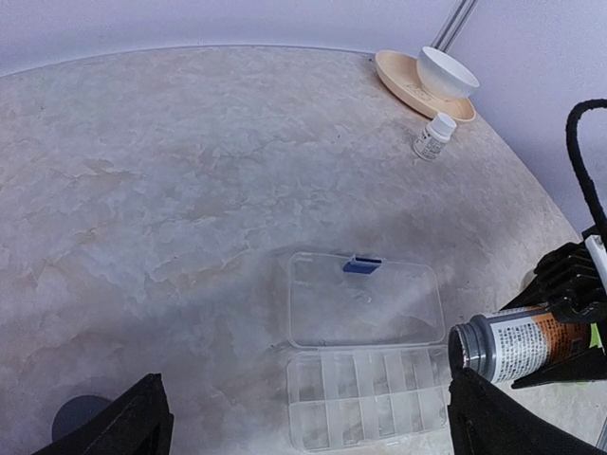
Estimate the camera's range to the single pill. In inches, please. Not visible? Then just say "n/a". n/a
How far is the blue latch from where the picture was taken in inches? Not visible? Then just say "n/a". 10.2 in
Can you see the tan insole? no
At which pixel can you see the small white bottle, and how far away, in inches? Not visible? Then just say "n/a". (434, 137), 14.9 in
